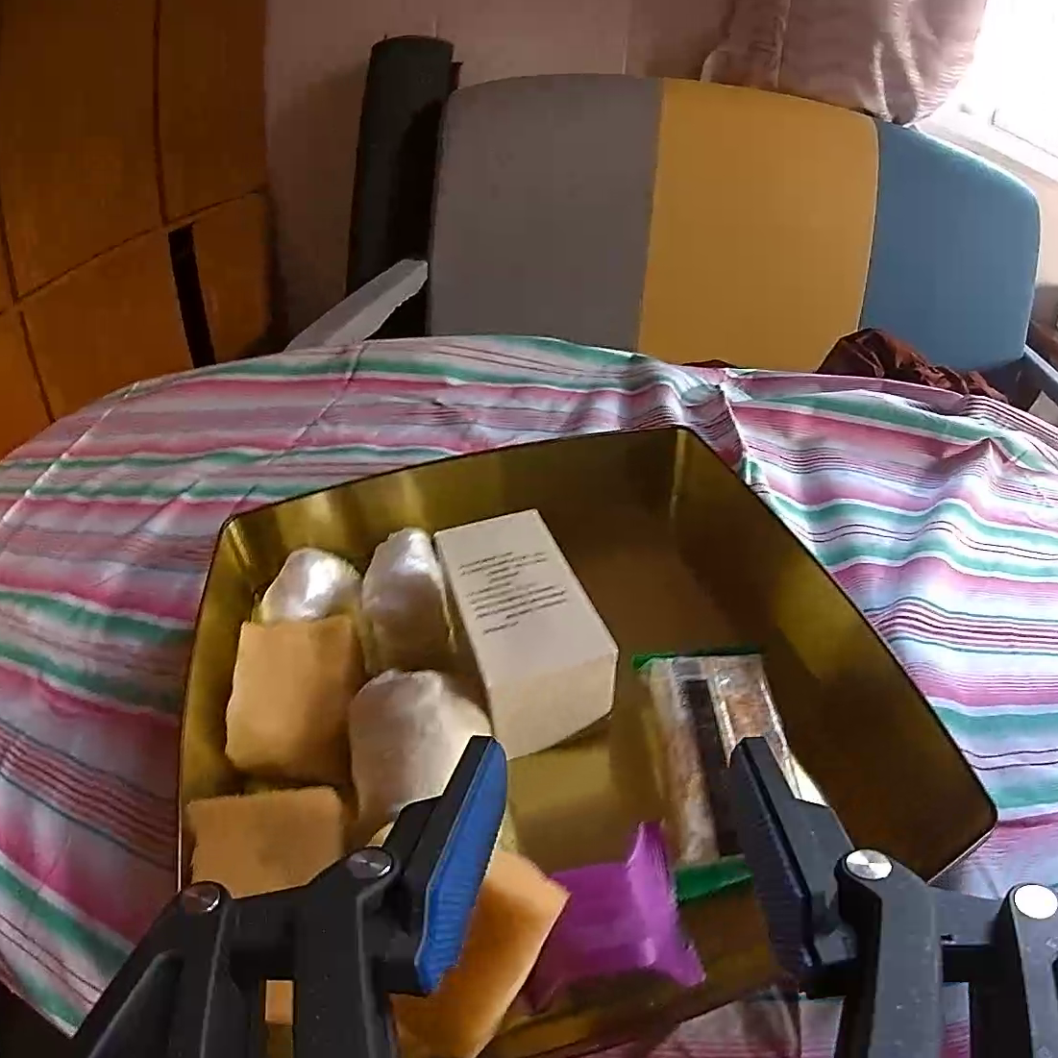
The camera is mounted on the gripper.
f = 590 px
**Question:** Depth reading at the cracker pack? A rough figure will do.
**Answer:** Around 219 mm

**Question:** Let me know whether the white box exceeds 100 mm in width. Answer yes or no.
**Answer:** No

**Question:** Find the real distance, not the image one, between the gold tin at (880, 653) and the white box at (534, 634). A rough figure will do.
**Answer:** Around 139 mm

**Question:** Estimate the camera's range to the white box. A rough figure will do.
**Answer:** Around 218 mm

